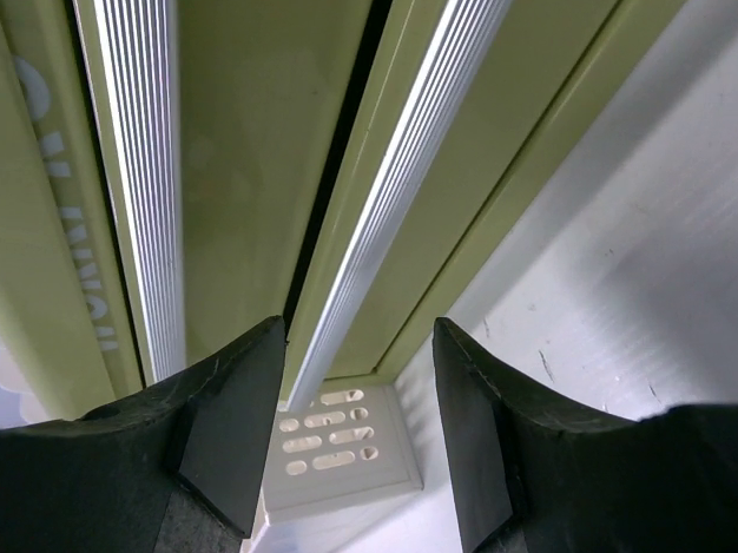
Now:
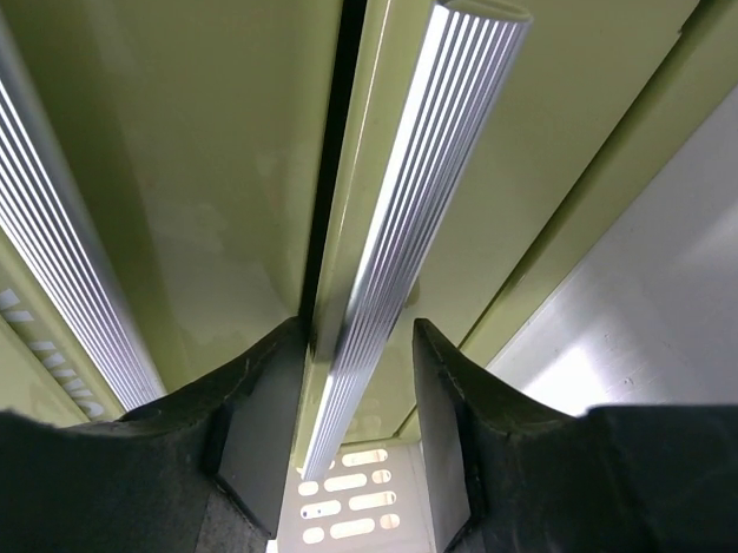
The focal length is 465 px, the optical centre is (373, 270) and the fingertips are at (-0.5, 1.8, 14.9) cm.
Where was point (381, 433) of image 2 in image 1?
[359, 369]
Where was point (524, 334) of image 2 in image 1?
[506, 243]
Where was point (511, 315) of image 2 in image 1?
[494, 225]
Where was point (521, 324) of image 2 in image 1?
[505, 234]
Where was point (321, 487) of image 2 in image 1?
[301, 424]
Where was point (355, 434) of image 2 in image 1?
[333, 371]
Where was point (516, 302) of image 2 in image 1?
[500, 211]
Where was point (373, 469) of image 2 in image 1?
[350, 407]
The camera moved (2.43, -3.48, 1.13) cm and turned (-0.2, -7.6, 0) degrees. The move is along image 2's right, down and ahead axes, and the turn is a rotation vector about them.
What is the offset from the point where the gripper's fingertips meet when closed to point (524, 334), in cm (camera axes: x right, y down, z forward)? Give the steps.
Match in image 1: (506, 243)
Lens distortion: small
Corrected for the turn = (506, 243) rotated by (0.2, 7.6, 0) degrees = (576, 240)
Disparity in y = 240 - 334 = -94 px
Pixels from centre = 240 - 270 = -30 px
Depth = (focal length * move down - pixels from centre * move ahead) / disparity = (465 * (-3.48) - (-30) * 1.13) / (-94) = (-1618.2 - (-33.9)) / (-94) = -1584.3 / (-94) = 16.9 cm
Right of the camera = (x - centre x) * depth / focal length = (524 - 373) * 16.9 / 465 = 5.5 cm
Down from the camera = (y - centre y) * depth / focal length = (334 - 270) * 16.9 / 465 = 2.3 cm
Offset = (right, down, depth) - fingertips = (5.5, 2.3, 16.9) - (-0.5, 1.8, 14.9) = (6.0, 0.5, 2.0) cm
Between the fingers? no
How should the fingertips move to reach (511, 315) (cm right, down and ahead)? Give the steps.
Match in image 1: (494, 225)
Lens distortion: small
Corrected for the turn = (494, 225) rotated by (0.2, 7.6, 0) degrees = (563, 221)
Disparity in y = 221 - 315 = -94 px
Pixels from centre = 221 - 270 = -49 px
Depth = (focal length * move down - pixels from centre * move ahead) / disparity = (465 * (-3.48) - (-49) * 1.13) / (-94) = (-1618.2 - (-55.37)) / (-94) = -1562.83 / (-94) = 16.6 cm
Right of the camera = (x - centre x) * depth / focal length = (511 - 373) * 16.6 / 465 = 4.9 cm
Down from the camera = (y - centre y) * depth / focal length = (315 - 270) * 16.6 / 465 = 1.6 cm
Offset = (right, down, depth) - fingertips = (4.9, 1.6, 16.6) - (-0.5, 1.8, 14.9) = (5.4, -0.2, 1.7) cm
Between the fingers? no
